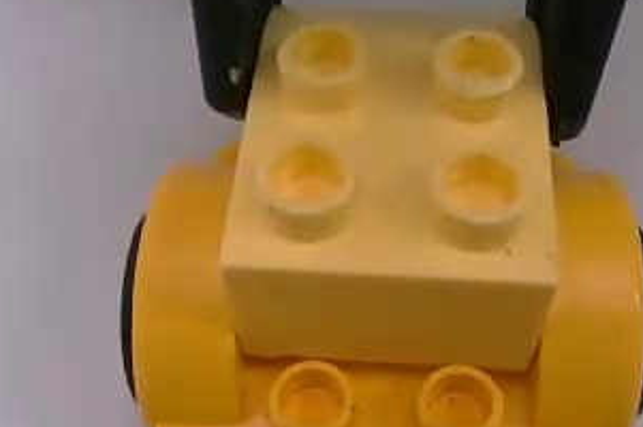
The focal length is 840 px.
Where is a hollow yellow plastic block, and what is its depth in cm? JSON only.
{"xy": [389, 238], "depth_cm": 8.0}
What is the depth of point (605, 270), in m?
0.089
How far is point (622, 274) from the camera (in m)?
0.089
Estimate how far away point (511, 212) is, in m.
0.078
